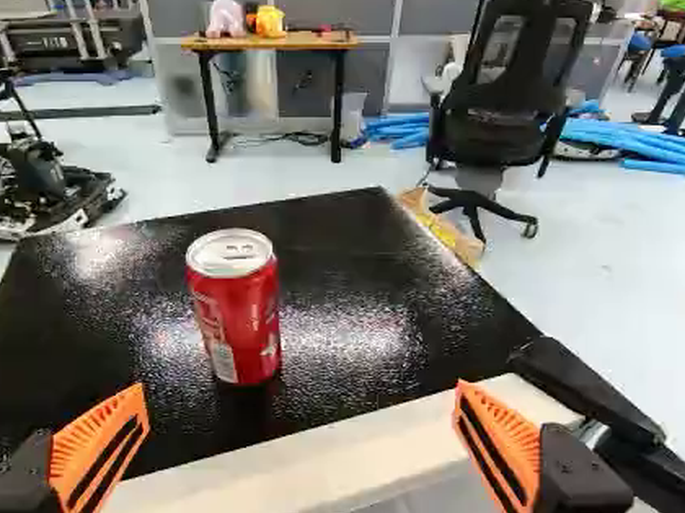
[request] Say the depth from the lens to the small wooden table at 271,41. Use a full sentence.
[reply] The range from the camera to the small wooden table at 271,41 is 2.37 m.
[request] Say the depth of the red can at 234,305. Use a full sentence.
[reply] The range from the camera to the red can at 234,305 is 0.23 m.
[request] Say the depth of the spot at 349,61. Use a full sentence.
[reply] The range from the camera to the spot at 349,61 is 2.87 m.
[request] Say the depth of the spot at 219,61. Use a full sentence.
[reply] The range from the camera to the spot at 219,61 is 2.81 m.
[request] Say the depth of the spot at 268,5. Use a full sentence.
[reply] The range from the camera to the spot at 268,5 is 2.66 m.
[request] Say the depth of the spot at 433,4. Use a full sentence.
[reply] The range from the camera to the spot at 433,4 is 2.77 m.
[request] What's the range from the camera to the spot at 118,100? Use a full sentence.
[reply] The camera sees the spot at 118,100 at a depth of 3.67 m.
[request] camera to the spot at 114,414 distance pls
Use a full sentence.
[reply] The depth of the spot at 114,414 is 0.14 m.
